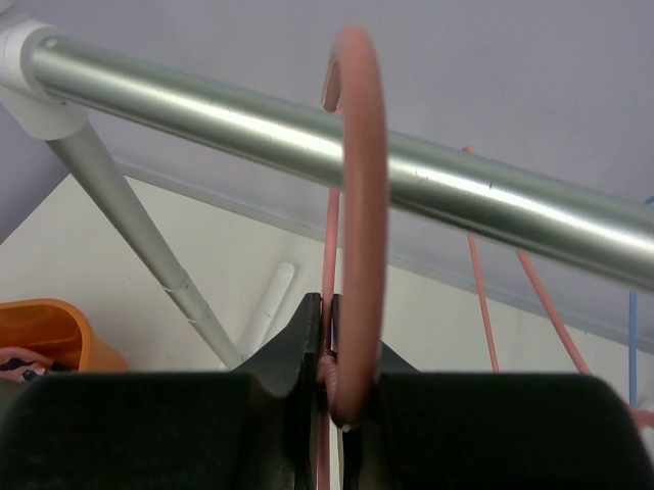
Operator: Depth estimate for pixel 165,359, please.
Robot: 0.605 meters
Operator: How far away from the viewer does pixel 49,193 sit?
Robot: 0.800 meters
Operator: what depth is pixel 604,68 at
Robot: 0.324 meters
